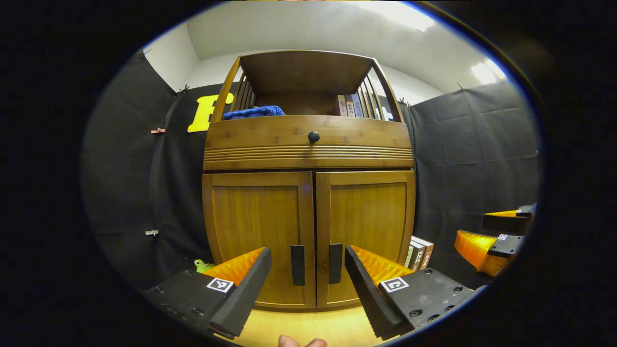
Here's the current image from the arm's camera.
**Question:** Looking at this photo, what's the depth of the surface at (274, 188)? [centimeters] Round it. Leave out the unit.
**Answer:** 35

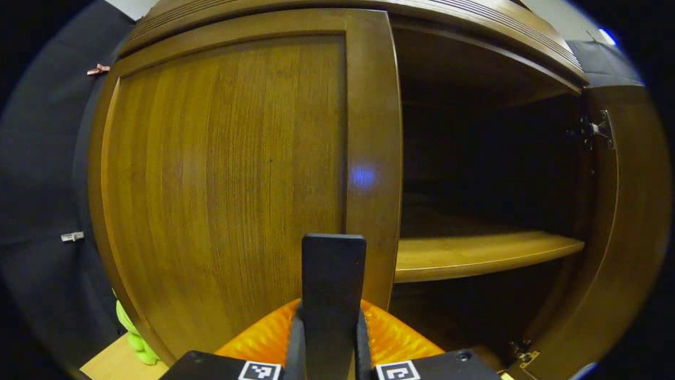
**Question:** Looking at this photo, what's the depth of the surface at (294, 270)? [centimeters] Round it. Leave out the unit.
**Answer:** 14

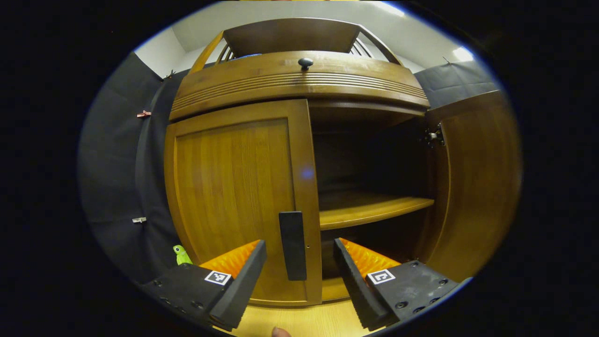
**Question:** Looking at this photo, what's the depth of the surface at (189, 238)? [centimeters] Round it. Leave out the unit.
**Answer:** 21

